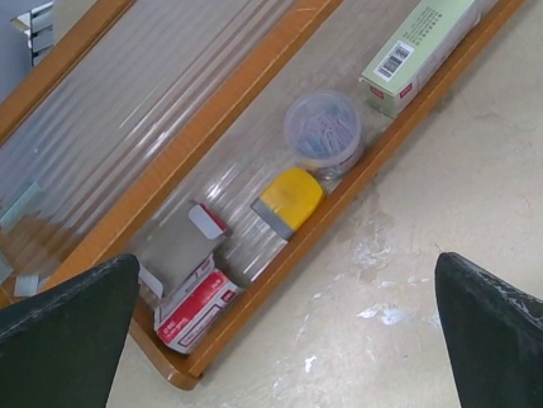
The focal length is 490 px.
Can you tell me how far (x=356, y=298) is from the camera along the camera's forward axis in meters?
0.385

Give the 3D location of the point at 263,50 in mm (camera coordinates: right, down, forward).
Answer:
(-4, -89, 282)

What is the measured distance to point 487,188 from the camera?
0.371 meters

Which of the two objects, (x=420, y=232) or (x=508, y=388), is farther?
(x=420, y=232)

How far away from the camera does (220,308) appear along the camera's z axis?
0.389 metres

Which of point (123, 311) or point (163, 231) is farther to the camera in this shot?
point (163, 231)

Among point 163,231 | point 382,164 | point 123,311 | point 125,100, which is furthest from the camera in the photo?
point 163,231

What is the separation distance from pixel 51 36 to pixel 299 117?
385mm

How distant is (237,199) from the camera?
44.2cm

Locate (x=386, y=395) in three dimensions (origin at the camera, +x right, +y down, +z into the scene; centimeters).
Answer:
(8.5, 14.0, 36.0)

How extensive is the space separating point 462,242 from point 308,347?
5.70 inches

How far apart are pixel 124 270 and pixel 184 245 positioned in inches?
11.61

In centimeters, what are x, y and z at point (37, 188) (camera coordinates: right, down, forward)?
(-14.5, -1.0, 31.7)

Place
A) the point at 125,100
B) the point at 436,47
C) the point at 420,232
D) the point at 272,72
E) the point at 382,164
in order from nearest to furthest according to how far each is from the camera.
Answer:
the point at 272,72 → the point at 125,100 → the point at 436,47 → the point at 420,232 → the point at 382,164

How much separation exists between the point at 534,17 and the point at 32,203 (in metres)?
0.410

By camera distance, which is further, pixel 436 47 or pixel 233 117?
pixel 436 47

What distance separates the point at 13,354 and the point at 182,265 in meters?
0.340

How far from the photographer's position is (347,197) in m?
0.382

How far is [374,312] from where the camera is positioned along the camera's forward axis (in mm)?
378

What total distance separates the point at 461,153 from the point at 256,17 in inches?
7.82

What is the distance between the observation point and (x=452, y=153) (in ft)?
1.272

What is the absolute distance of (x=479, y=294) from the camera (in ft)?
0.353

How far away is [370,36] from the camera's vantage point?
441 millimetres
